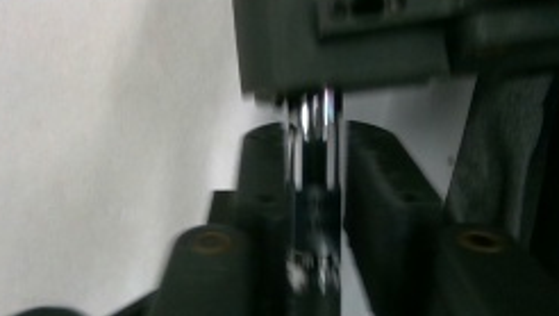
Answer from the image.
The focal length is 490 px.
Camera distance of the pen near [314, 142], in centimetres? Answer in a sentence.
From the viewpoint of this photo, the pen near [314, 142] is 8.3cm away.
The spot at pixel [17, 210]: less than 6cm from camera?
no
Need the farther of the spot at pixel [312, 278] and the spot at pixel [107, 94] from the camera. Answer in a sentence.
Comparing how far the spot at pixel [312, 278] and the spot at pixel [107, 94] are from the camera, the farther is the spot at pixel [107, 94].
